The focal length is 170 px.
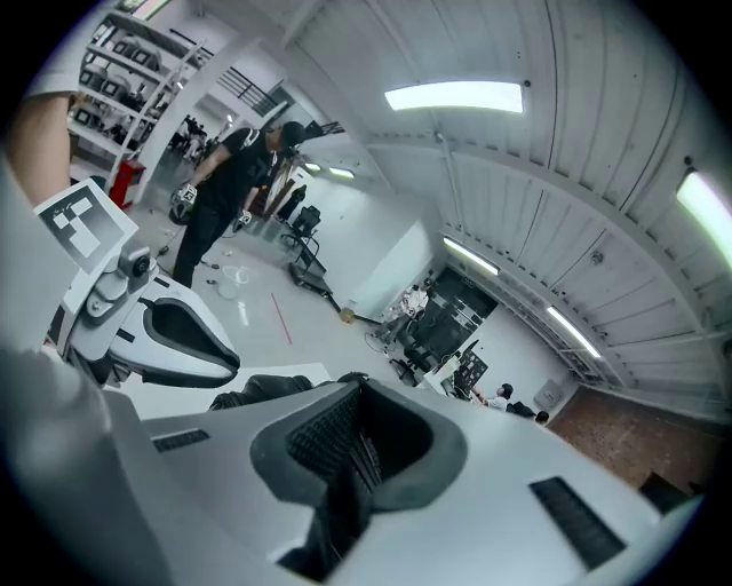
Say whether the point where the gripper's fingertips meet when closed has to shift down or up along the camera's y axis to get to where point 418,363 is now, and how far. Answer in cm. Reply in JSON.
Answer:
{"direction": "down", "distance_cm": 111.4}

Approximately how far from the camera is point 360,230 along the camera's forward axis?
3.56 meters

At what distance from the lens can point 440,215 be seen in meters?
3.19

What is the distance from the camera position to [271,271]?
2677mm

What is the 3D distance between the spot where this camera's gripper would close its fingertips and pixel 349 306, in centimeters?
332.8

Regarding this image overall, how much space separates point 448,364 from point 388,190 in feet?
11.87

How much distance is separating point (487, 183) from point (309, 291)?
3269 millimetres

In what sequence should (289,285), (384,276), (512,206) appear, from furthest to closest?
(384,276), (289,285), (512,206)

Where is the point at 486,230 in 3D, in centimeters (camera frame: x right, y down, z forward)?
(205.5, -113.2, 245.6)

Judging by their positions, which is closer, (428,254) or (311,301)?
(311,301)

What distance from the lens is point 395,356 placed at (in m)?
3.49

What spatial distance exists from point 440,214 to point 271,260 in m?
3.44

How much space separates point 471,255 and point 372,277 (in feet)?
6.07

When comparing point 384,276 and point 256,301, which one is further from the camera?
point 384,276

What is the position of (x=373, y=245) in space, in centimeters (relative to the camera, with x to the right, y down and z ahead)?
(16.9, -102.5, 330.9)

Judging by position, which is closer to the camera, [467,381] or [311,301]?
[467,381]

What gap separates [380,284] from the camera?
138.89 inches

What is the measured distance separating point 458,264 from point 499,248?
5.028ft

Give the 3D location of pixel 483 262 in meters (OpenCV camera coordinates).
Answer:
(1.987, -0.587, 2.541)

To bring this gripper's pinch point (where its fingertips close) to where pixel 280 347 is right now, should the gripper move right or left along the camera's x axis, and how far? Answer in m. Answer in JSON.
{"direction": "left", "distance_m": 0.830}

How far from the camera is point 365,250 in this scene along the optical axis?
3389 mm

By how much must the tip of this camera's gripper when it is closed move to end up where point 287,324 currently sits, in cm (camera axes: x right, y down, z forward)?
(-92.2, 27.1, 186.2)

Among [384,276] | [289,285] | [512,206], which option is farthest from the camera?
[384,276]

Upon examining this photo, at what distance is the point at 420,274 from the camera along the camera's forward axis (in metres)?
4.13

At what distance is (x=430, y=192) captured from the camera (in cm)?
274.2

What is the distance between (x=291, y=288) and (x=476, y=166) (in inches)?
123.58

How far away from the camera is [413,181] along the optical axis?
277.6 centimetres
